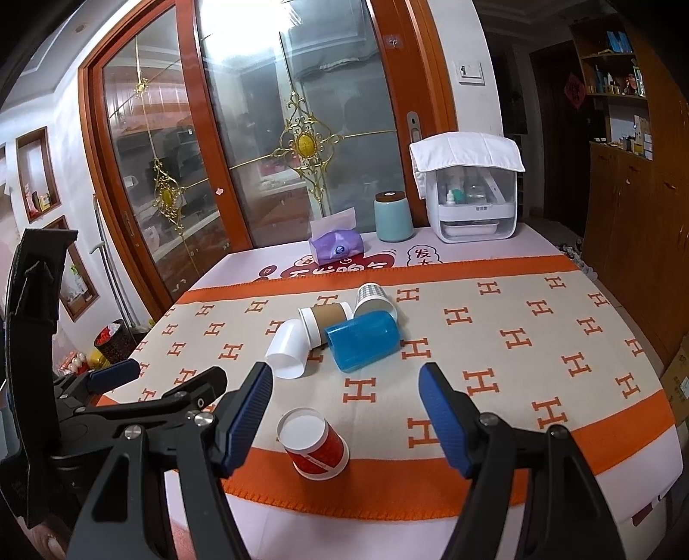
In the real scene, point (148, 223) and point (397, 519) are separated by 61 inches, point to point.
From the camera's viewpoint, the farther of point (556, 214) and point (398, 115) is point (556, 214).
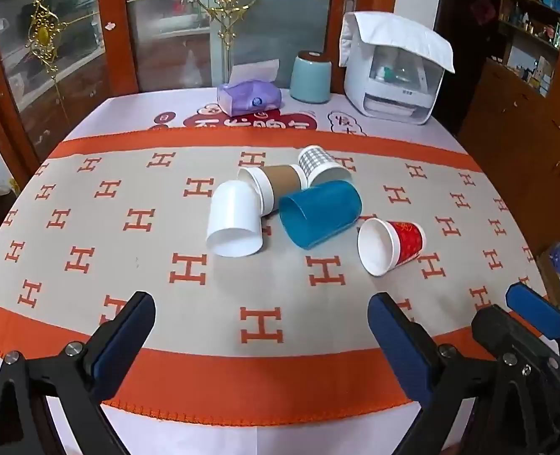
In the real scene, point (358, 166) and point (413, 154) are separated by 7 inches, point to point.
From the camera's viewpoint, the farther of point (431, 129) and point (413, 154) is point (431, 129).
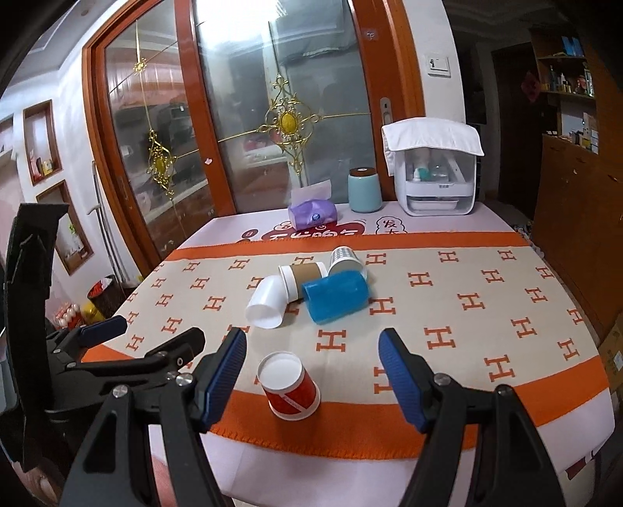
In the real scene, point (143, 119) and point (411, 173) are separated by 58 inches, point to point.
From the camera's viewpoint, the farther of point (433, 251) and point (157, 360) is point (433, 251).
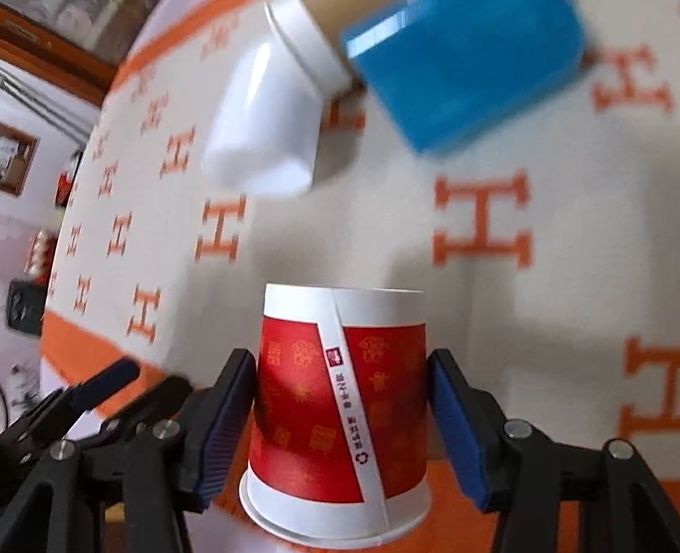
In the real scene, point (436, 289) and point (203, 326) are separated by 6 inches, point to point.
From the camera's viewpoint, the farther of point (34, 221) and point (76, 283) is point (34, 221).
